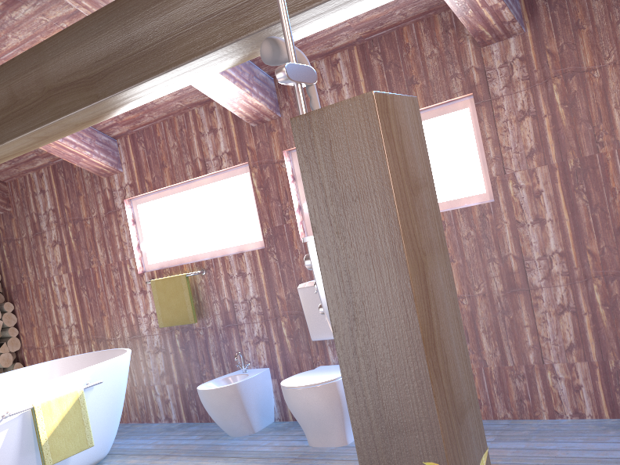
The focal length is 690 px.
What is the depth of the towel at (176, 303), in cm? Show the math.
Opposite edges: (168, 276), (178, 325)
Real size: about 36.2 cm
Size in pixels = sqrt((178 - 168)^2 + (325 - 276)^2) = 50 px
Depth = focal length * real size / size in pixels = 690 * 36.2 / 50 = 499.6 cm
